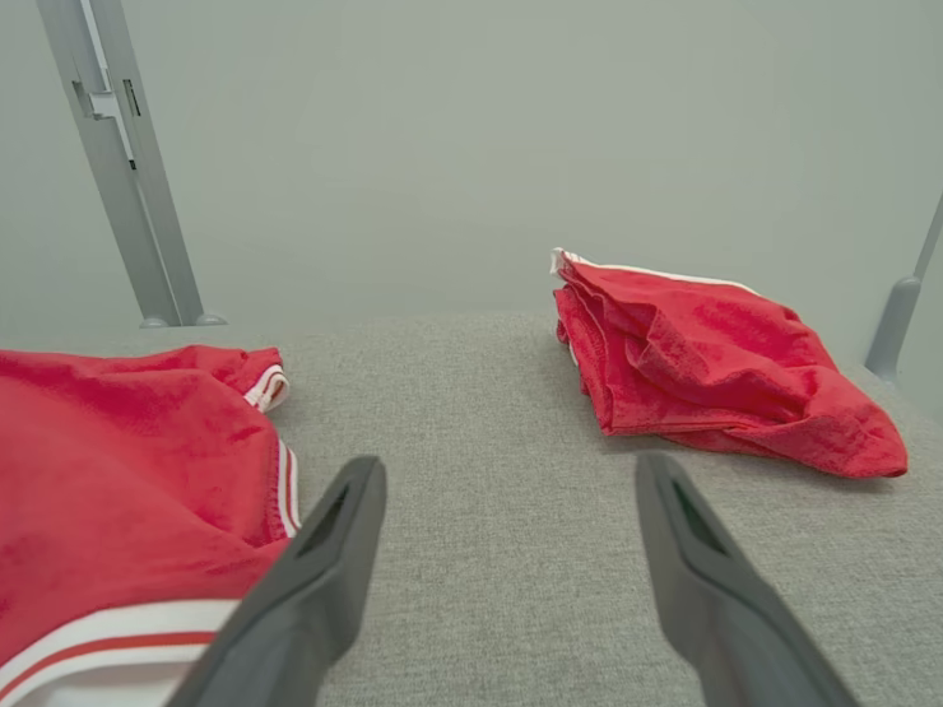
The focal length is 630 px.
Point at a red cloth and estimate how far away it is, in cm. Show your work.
Pixel: (705, 366)
Opposite edges: (560, 338), (864, 395)
Span in the image = sqrt((864 - 560)^2 + (395 - 338)^2) = 309 px
True span: about 14.7 cm
Distance = focal length * true span / span in the image = 630 * 14.7 / 309 = 30.0 cm
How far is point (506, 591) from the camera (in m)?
0.240
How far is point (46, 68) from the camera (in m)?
0.621
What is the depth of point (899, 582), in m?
0.248
